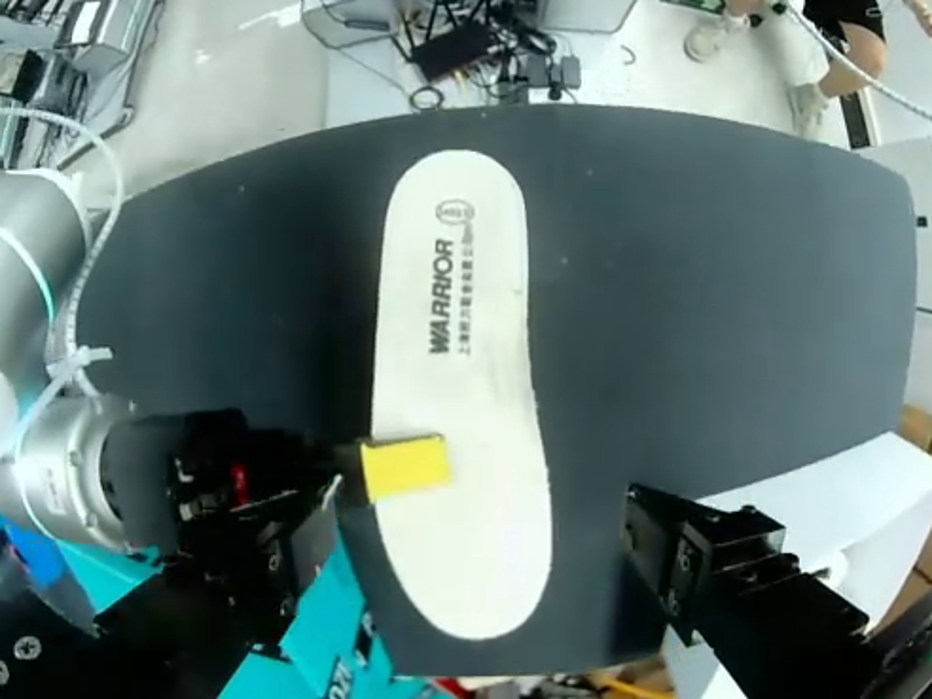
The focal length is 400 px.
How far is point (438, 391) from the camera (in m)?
0.178
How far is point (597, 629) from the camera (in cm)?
41.0
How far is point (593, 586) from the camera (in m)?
0.389
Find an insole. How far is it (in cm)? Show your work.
Position in the image: (457, 400)
Endpoints: (371, 403), (534, 389)
Size in pixels = sqrt((534 - 371)**2 + (403 - 389)**2) = 164 px
Real size ~ 7.4 cm
Distance from the camera = focal length * real size / size in pixels = 400 * 7.4 / 164 = 18.0 cm
